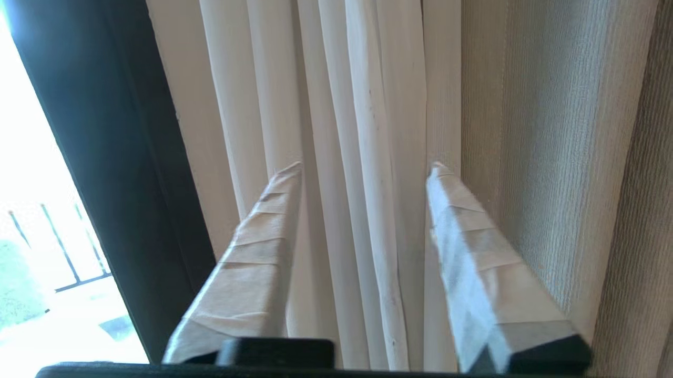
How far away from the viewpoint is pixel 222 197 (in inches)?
15.33

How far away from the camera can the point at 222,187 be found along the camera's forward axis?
38.6cm

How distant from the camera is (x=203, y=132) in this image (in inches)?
14.24

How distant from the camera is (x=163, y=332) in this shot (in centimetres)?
42.7

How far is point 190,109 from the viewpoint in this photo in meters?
0.353

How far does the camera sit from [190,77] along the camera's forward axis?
0.341 metres

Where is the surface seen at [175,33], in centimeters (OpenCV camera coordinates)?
(-15.8, -15.5, 32.7)

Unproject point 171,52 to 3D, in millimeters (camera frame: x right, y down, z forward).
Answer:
(-164, -139, 333)

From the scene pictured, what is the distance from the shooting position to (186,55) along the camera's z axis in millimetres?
335

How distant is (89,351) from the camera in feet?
4.148
